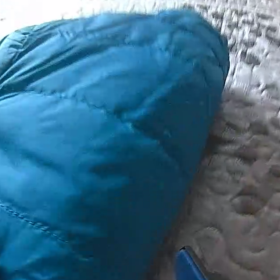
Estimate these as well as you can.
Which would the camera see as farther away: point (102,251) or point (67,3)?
point (67,3)
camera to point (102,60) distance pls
168 millimetres
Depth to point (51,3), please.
564 millimetres
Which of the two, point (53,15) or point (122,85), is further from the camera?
point (53,15)
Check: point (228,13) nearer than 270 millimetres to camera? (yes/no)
no
